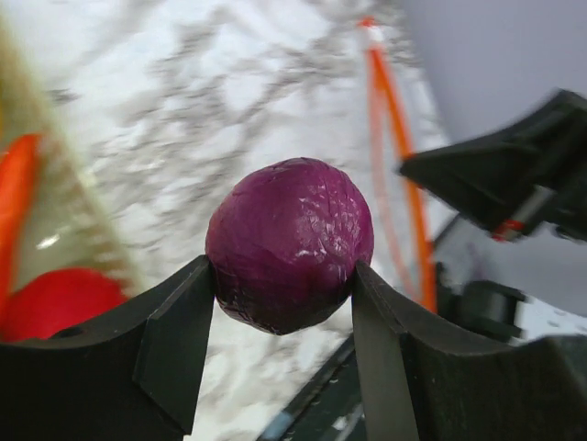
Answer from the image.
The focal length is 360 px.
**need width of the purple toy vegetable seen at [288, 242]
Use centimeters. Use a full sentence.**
The real-world width of the purple toy vegetable seen at [288, 242] is close to 6.5 cm.

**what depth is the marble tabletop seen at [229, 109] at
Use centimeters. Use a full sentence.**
In this image, the depth of the marble tabletop seen at [229, 109] is roughly 39.9 cm.

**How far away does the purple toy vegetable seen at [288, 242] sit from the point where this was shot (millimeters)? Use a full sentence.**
Along the camera's viewing axis, the purple toy vegetable seen at [288, 242] is 125 mm out.

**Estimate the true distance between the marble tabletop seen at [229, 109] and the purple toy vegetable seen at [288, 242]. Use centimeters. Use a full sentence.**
The segment joining the marble tabletop seen at [229, 109] and the purple toy vegetable seen at [288, 242] has a length of 31.4 cm.

